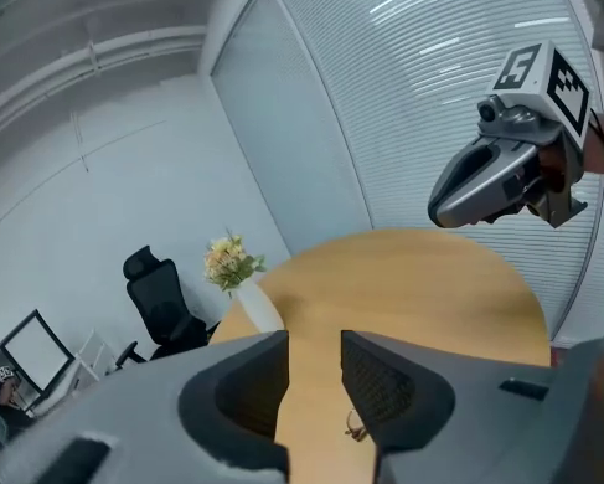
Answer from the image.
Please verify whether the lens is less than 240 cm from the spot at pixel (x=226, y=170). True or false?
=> True
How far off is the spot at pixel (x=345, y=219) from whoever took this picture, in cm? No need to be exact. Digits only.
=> 117
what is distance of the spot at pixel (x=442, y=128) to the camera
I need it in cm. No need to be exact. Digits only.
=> 55
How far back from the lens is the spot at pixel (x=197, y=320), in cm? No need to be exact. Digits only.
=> 121
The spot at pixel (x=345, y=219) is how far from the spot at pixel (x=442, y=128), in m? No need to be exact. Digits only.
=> 0.74
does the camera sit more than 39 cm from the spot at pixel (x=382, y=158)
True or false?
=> True
